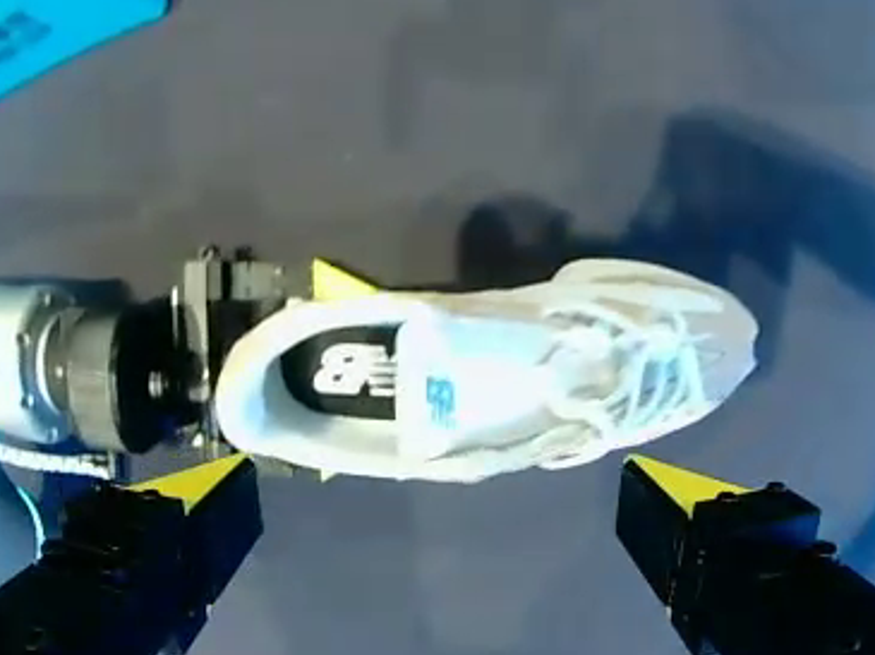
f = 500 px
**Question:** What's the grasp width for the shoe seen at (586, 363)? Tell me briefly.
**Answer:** Around 3.0 inches, I'd say.

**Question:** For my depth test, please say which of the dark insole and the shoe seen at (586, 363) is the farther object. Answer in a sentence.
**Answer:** The dark insole is deeper.

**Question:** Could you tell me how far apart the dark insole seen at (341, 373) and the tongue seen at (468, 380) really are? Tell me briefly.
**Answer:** About 3.5 inches apart.

